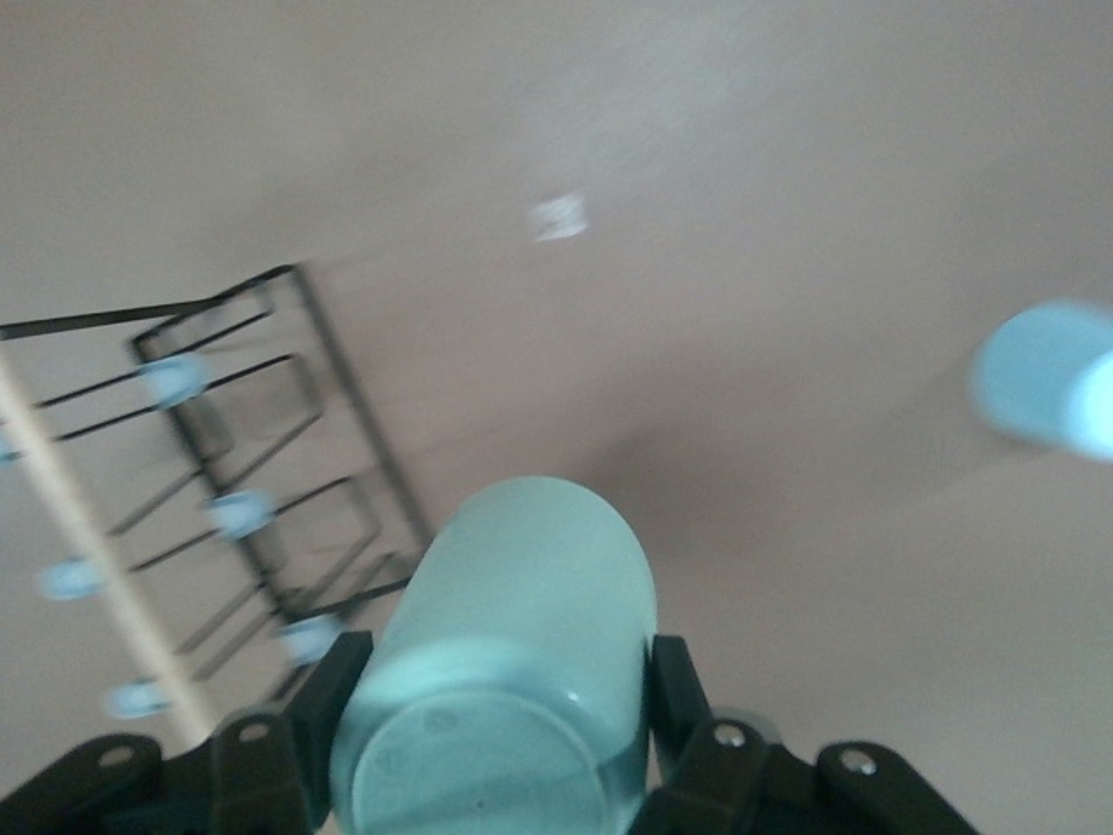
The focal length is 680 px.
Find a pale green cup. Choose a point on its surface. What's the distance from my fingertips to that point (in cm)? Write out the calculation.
Where the fingertips would meet: at (516, 665), depth ≈ 16.4 cm
Pale green cup: at (493, 721), depth ≈ 11.3 cm
Forward = object depth - fingertip depth = 11.3 - 16.4 = -5.1 cm
Right of the fingertips ≈ -0.1 cm
Down from the fingertips ≈ -0.9 cm
Distance = √(forward² + right² + down²) = √((-5.1)² + (-0.1)² + (-0.9)²) = 5.2 cm
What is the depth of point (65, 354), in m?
0.46
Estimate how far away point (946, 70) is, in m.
0.36
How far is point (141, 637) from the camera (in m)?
0.29
